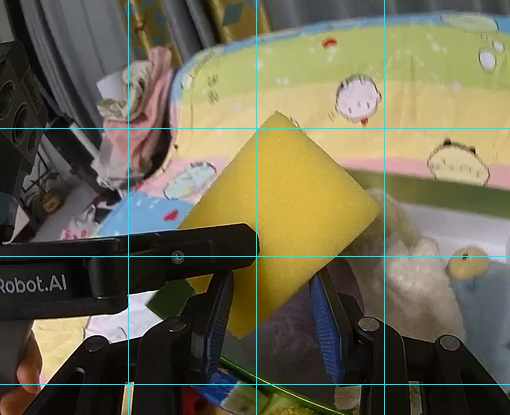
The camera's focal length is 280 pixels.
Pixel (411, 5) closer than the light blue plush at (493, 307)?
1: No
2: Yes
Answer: 1
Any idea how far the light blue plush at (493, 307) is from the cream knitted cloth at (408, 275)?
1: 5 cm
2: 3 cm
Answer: 1
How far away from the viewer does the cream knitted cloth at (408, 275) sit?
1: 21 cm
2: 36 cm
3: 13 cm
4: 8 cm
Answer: 3
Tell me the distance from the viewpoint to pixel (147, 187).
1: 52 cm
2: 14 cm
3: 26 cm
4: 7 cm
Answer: 1
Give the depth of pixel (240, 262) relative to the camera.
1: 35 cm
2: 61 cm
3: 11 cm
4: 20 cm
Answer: 3
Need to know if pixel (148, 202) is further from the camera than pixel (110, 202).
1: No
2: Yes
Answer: 1
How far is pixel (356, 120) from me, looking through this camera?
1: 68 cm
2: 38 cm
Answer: 2
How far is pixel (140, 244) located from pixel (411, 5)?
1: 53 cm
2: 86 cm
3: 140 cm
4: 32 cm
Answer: 2
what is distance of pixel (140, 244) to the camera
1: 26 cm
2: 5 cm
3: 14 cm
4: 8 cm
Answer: 4
